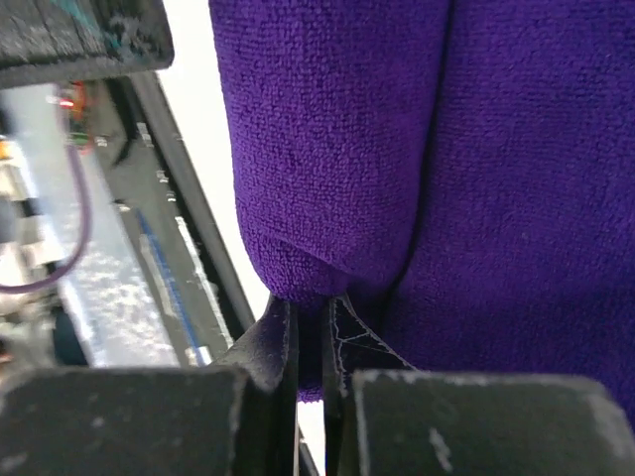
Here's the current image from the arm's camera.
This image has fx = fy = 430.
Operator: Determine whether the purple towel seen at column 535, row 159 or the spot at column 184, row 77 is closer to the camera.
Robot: the purple towel seen at column 535, row 159
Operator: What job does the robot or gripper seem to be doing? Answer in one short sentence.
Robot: It seems to be handling or folding a piece of cloth.
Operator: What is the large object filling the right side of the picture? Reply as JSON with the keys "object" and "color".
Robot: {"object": "towel", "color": "purple"}
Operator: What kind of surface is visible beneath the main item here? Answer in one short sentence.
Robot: It is a plain white surface.
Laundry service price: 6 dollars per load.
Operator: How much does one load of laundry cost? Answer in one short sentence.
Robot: One load costs 6 dollars.
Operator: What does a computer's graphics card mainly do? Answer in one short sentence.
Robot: It produces the images that are shown on the screen.
